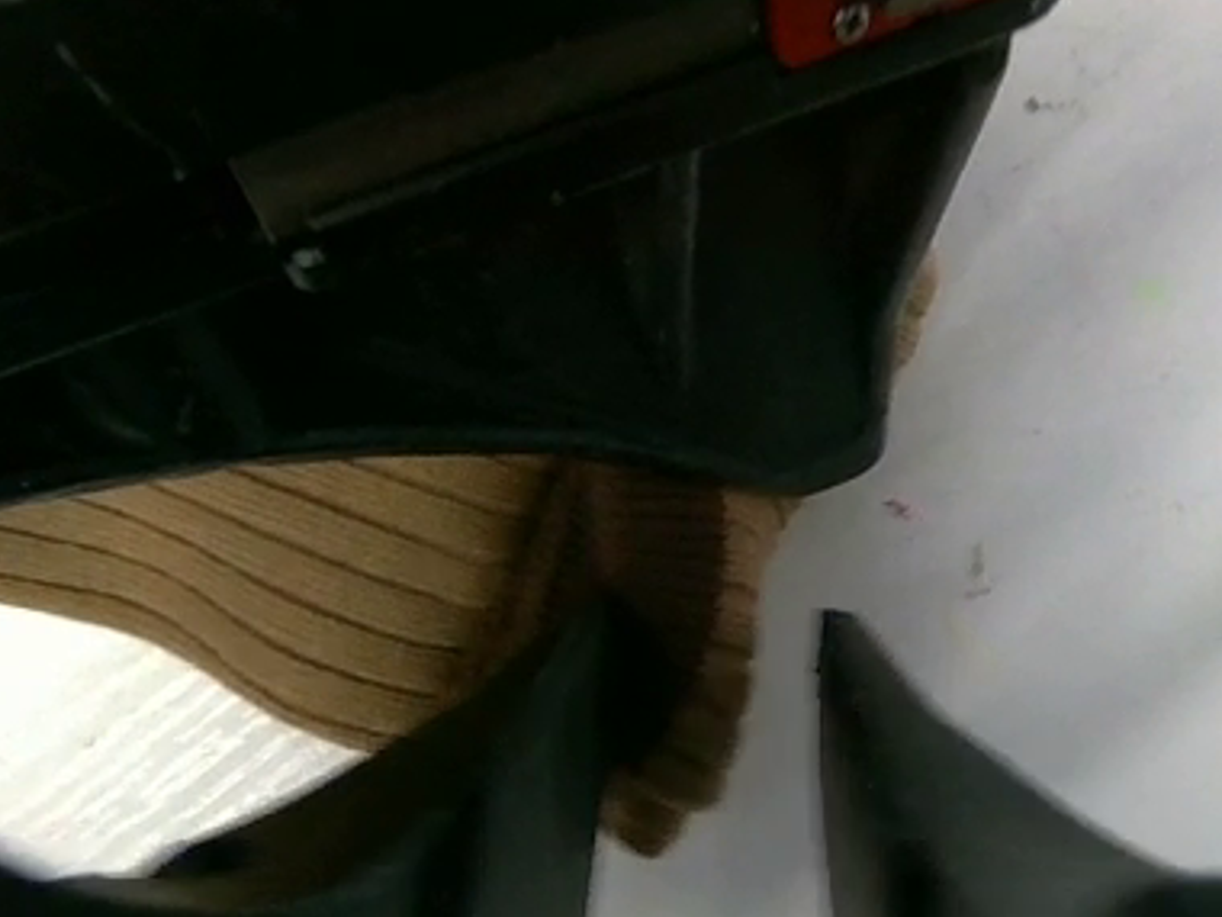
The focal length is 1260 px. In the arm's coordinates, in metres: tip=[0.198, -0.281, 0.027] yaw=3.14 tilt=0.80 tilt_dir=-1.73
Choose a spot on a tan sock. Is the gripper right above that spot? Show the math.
Tan sock: pixel (686, 725)
Where the gripper would land: (710, 637)
Error right in the picture ≈ -0.003 m
Error up in the picture ≈ -0.008 m
Picture right, in the arm's axes = (cos(yaw), sin(yaw)) = (cos(3.14), sin(3.14)) = (-1.000, 0.002)
Picture up, in the arm's axes = (-sin(yaw), cos(yaw)) = (-0.002, -1.000)
Move = error right × picture right + error up × picture up = -0.003 × (-1.000, 0.002) + (-0.008) × (-0.002, -1.000) = (0.003, 0.008) m
New position = tip + move = (0.198, -0.281) + (0.003, 0.008) = (0.201, -0.273) m
Length of the move = √(0.003² + 0.008²) = 0.009 m
Lined up (within 0.02 m)? 0.009 < 0.02, so yes
